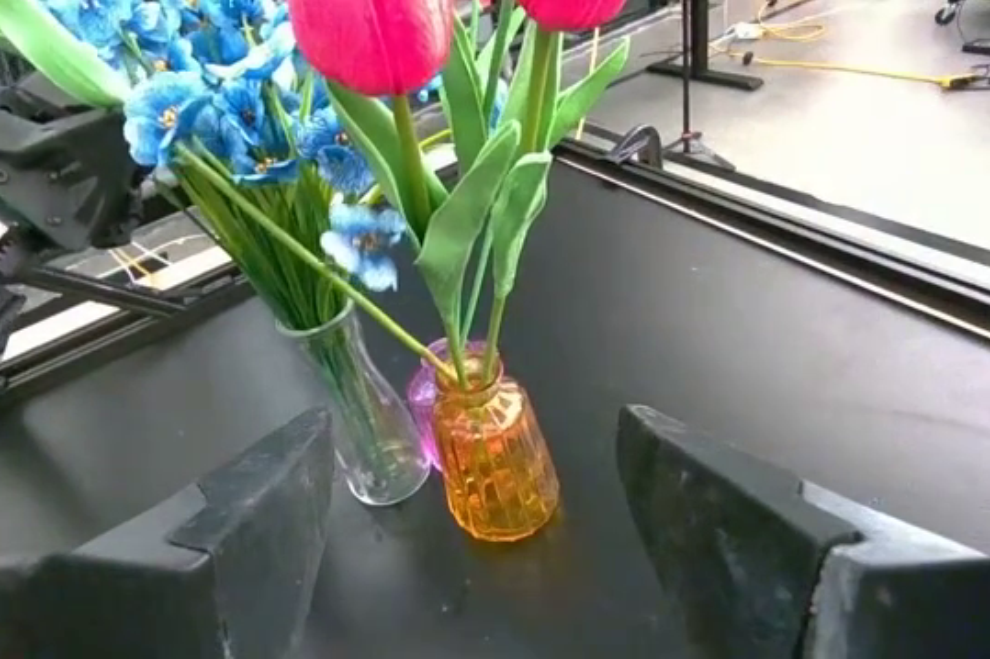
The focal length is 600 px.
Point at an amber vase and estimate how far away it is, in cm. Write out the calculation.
Pixel: (491, 446)
Opposite edges: (443, 462), (541, 435)
Size in the image = sqrt((541 - 443)^2 + (462 - 435)^2) = 102 px
Physical size ≈ 5.7 cm
Distance = focal length * physical size / size in the image = 600 * 5.7 / 102 = 33.5 cm
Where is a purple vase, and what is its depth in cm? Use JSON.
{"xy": [417, 399], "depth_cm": 36.7}
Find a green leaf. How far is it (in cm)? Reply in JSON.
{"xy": [460, 217], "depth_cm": 22.0}
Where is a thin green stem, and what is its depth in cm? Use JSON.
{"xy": [193, 160], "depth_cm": 22.2}
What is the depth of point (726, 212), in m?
0.546
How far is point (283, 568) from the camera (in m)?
0.077
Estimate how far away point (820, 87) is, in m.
2.635
